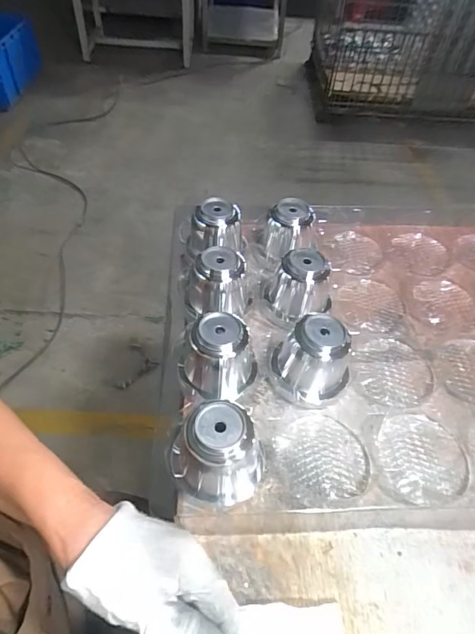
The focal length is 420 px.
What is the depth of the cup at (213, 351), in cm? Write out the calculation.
Opposite edges: (217, 312), (217, 399)
Actual span: about 9.4 cm
Span in pixels = 399 - 312 = 87 px
Depth = focal length * actual span / span in pixels = 420 * 9.4 / 87 = 45.4 cm
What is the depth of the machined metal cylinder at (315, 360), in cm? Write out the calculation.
Opposite edges: (310, 314), (310, 407)
Actual span: about 10.2 cm
Span in pixels = 407 - 314 = 93 px
Depth = focal length * actual span / span in pixels = 420 * 10.2 / 93 = 46.1 cm
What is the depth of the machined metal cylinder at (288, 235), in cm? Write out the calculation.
Opposite edges: (279, 201), (279, 262)
Actual span: about 8.7 cm
Span in pixels = 262 - 201 = 61 px
Depth = focal length * actual span / span in pixels = 420 * 8.7 / 61 = 59.9 cm
